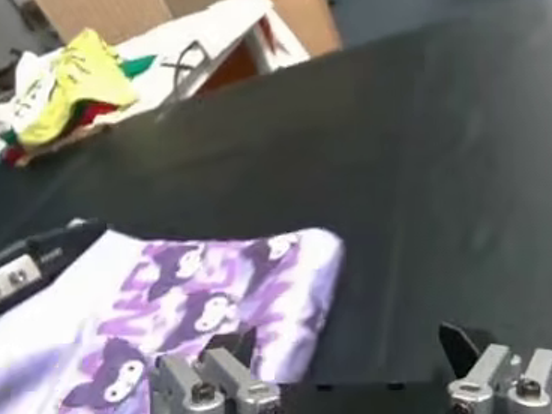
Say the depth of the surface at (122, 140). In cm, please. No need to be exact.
75 cm or so.

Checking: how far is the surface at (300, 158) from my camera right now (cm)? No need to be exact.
Depth: 46 cm.

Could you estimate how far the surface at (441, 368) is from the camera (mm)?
Looks like 231 mm.

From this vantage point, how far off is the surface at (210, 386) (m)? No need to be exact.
0.16 m from the camera.

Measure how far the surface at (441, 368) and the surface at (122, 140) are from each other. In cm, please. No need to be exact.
Somewhere around 63 cm.

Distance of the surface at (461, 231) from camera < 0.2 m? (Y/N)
N.

